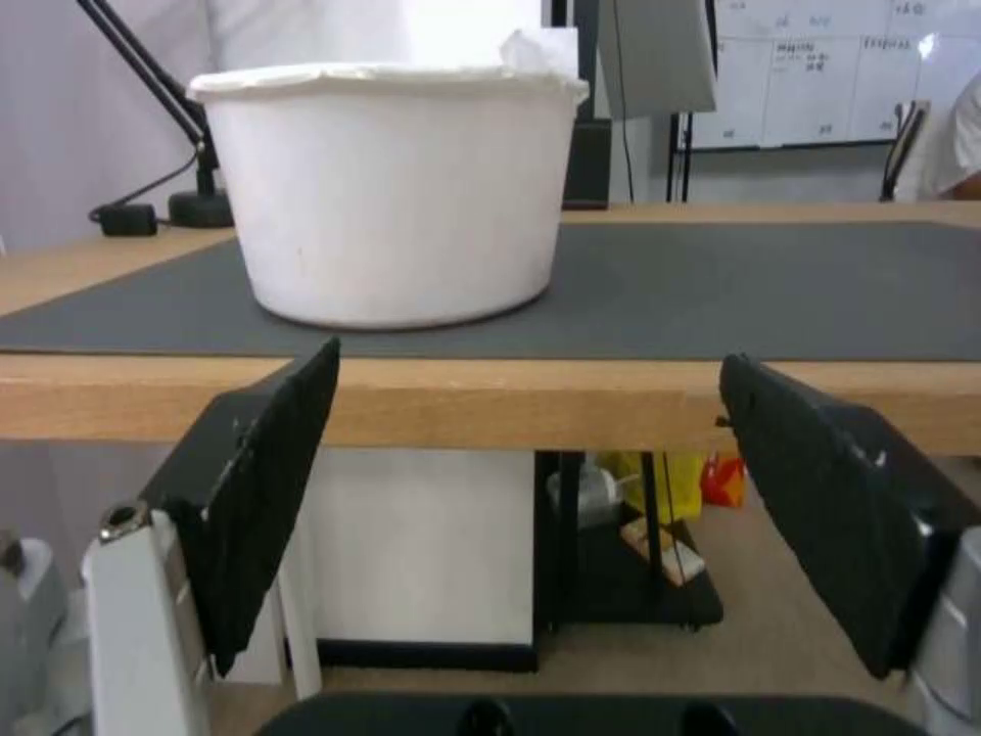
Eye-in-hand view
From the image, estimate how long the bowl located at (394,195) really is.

roughly 19.4 cm

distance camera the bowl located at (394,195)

roughly 25.0 cm

